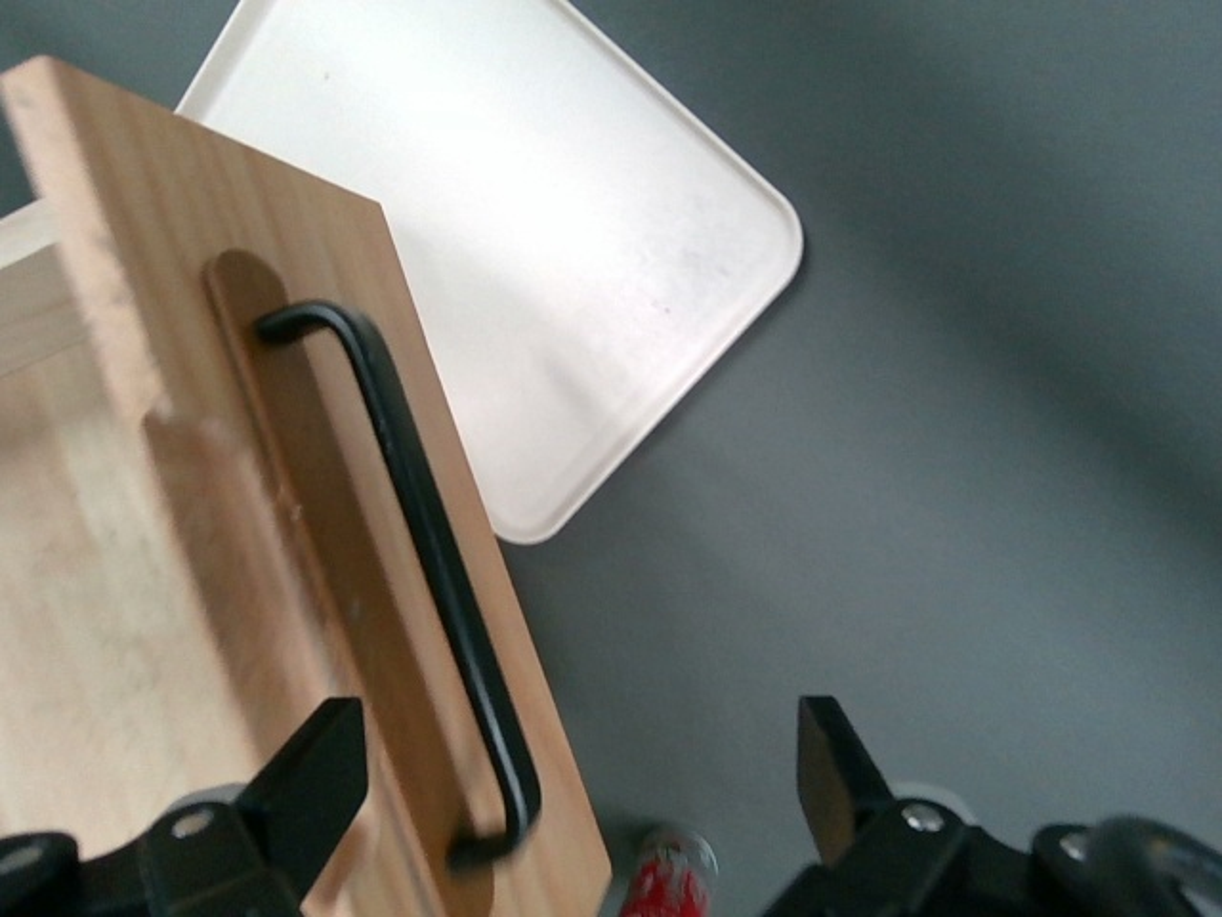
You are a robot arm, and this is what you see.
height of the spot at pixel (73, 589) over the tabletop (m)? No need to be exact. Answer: 0.21
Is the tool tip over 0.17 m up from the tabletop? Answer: yep
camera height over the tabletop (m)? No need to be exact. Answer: 0.44
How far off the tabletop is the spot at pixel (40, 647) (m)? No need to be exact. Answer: 0.21
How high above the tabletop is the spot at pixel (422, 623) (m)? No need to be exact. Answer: 0.25
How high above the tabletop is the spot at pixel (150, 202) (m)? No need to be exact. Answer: 0.29
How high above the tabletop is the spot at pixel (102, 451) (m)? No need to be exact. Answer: 0.21
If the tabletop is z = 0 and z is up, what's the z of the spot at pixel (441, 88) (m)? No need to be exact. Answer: 0.00
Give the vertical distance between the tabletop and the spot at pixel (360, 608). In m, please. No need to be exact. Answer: 0.28
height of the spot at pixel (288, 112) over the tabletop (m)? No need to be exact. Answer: 0.00
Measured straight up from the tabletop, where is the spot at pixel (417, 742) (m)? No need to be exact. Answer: 0.27
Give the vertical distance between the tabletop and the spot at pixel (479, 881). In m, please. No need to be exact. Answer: 0.27
